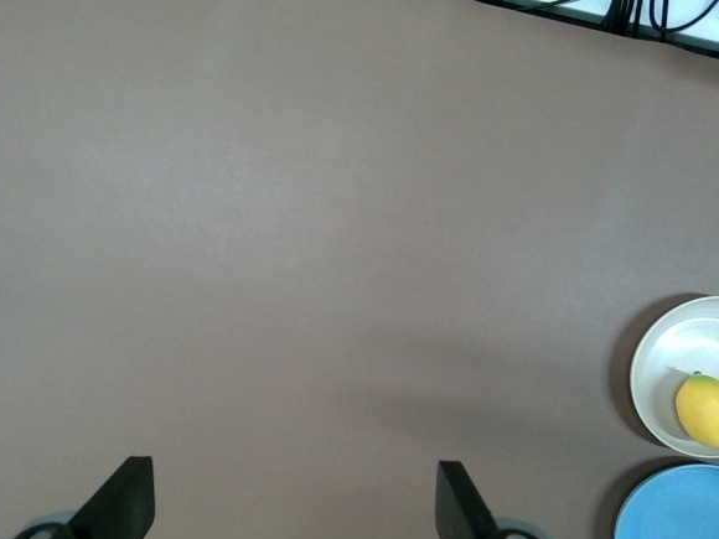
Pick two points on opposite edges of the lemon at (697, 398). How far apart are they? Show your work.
True size ≈ 8.1 cm
Opposite edges: (697, 372), (697, 441)
Size in pixels = 441 - 372 = 69 px
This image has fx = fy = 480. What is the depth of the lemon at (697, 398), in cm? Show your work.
Depth = focal length * true size / size in pixels = 480 * 8.1 / 69 = 56.3 cm
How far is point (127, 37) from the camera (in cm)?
58.7
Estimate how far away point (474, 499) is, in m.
0.123
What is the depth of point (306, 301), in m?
0.606
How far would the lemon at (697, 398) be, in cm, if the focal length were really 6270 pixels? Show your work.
Depth = focal length * true size / size in pixels = 6270 * 8.1 / 69 = 736.0 cm
